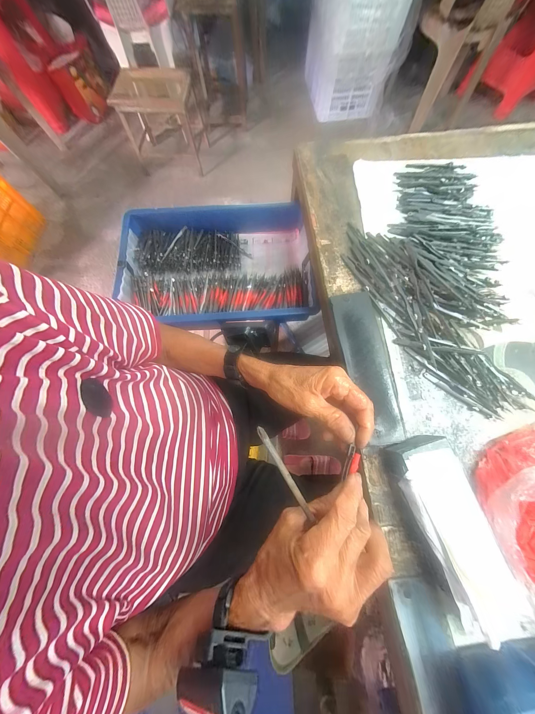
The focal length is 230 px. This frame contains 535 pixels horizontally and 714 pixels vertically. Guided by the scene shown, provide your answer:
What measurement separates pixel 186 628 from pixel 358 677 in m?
0.875

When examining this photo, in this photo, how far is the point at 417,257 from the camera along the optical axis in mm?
351

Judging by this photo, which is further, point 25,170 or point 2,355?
point 25,170

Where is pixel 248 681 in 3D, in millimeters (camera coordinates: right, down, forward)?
(-14, 234, 166)

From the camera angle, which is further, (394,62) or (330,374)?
(394,62)

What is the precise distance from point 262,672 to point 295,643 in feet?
0.592

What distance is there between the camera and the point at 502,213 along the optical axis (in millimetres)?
389

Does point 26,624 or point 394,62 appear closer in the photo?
point 26,624

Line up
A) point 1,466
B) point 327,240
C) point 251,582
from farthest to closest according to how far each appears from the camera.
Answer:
point 327,240, point 251,582, point 1,466

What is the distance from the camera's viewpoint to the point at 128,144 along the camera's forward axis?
1.184 m

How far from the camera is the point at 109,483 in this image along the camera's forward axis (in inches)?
7.51

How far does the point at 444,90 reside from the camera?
1.246m

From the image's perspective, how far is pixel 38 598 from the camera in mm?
155

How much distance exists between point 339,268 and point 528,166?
0.428 m

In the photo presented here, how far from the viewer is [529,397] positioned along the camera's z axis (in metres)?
0.305

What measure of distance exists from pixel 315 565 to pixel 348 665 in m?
0.922

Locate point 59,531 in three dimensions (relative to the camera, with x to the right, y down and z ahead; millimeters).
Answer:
(-142, 119, 156)

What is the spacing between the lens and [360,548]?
6.64 inches

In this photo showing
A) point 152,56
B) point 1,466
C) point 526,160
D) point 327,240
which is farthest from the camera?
point 152,56

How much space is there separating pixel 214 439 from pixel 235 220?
0.499 meters

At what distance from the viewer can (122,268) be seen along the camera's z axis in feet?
1.617

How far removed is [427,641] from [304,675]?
0.786m

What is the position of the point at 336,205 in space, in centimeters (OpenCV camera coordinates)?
(12.3, -26.9, 40.9)
